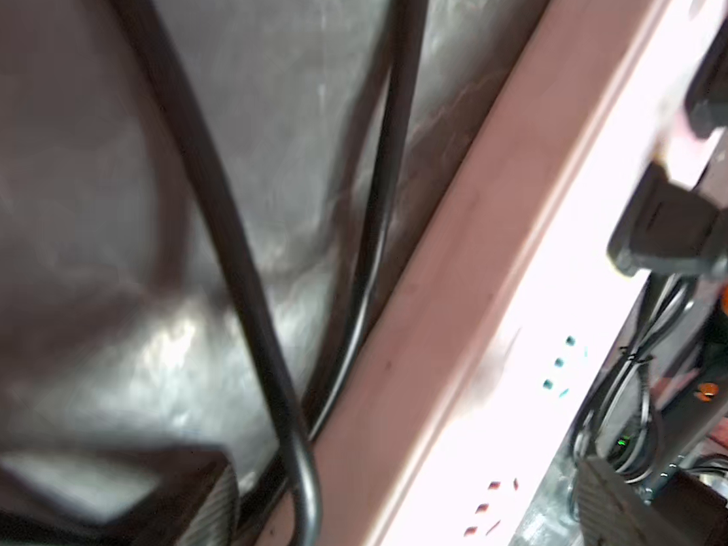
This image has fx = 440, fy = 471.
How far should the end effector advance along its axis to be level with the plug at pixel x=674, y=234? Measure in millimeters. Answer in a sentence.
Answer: The forward distance from the fingertips along the gripper's pointing direction to the plug at pixel x=674, y=234 is 35 mm.
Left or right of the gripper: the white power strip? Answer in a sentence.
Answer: Relative to my fingers, the white power strip is on my right.
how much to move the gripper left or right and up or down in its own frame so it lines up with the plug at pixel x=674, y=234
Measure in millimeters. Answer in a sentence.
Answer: The alignment correction needed for the plug at pixel x=674, y=234 in the gripper's own frame is 66 mm to the right and 39 mm up.
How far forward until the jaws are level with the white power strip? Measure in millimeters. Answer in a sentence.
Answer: Projected onto the approach axis, the distance from the fingertips to the white power strip comes to 11 mm.
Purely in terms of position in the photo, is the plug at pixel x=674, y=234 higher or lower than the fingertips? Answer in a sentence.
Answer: In the photo, the plug at pixel x=674, y=234 appears higher than the fingertips.
